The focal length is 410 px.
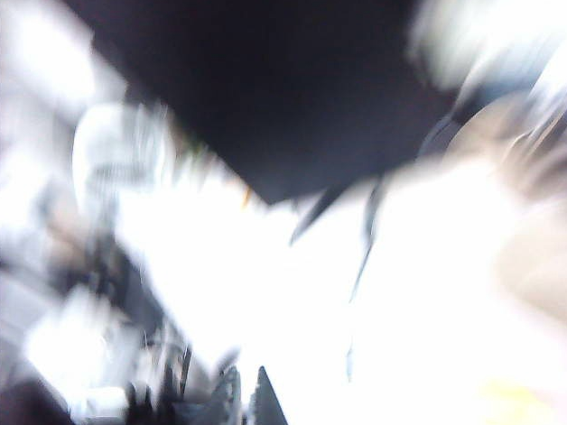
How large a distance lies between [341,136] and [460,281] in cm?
23.2

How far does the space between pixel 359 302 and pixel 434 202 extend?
6.68 inches

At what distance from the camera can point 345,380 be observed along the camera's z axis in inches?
16.62

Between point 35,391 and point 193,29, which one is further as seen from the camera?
point 193,29

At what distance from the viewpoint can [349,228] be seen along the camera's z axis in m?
0.610

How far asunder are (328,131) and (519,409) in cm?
36.2

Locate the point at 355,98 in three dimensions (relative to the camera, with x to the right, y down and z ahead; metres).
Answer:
(0.088, -0.139, 0.502)

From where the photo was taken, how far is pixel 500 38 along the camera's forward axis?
1.767 feet

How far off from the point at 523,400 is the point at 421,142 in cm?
32.3

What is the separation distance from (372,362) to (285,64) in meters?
0.343

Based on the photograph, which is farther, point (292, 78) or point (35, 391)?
point (292, 78)

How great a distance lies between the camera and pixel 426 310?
16.71 inches

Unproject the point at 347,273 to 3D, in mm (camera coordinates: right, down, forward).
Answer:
(84, 81, 541)

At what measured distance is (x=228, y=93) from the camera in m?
0.515

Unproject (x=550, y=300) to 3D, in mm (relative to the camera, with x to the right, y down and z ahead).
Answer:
(230, 76, 353)

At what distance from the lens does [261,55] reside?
477 millimetres

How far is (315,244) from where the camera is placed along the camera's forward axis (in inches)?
24.98

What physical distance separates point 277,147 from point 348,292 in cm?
21.5

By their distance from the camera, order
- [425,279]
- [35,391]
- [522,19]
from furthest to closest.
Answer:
[522,19]
[425,279]
[35,391]

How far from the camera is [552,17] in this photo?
0.486m

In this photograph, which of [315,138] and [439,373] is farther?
[315,138]

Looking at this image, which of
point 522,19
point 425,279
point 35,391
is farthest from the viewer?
point 522,19

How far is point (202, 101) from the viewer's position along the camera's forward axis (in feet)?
1.728
